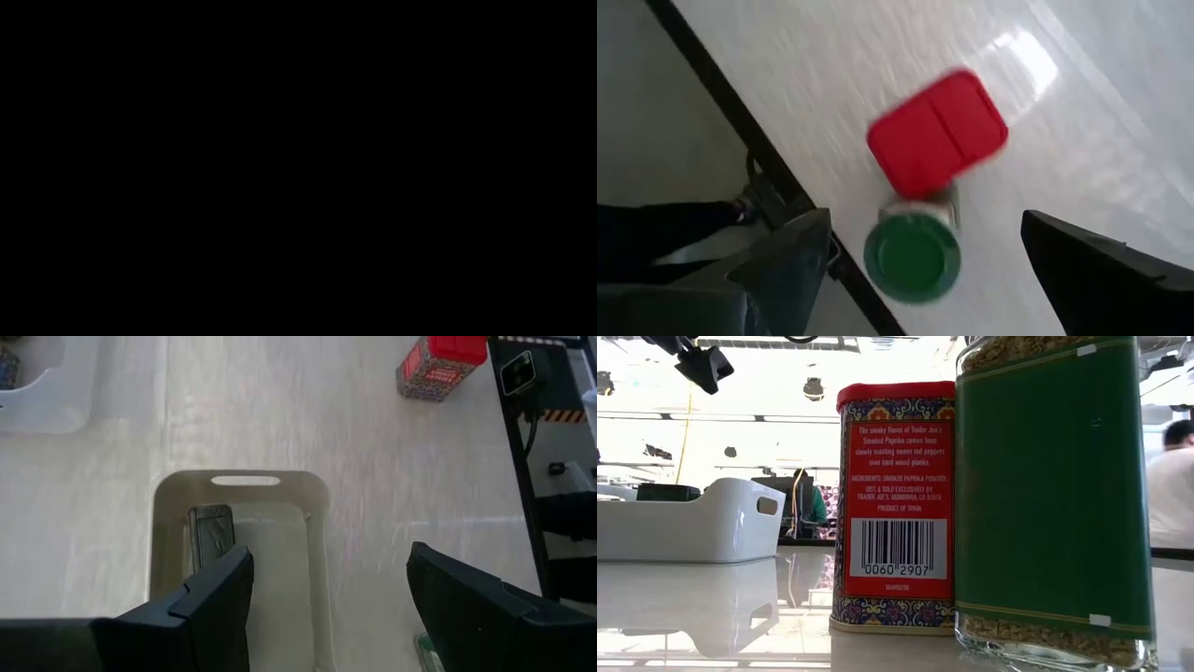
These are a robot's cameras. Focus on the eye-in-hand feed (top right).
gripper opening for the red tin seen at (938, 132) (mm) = 47
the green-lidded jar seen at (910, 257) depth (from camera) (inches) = 5.7
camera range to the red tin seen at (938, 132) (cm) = 16.0
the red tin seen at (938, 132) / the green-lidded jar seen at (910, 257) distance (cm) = 6.5
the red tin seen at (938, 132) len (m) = 0.069
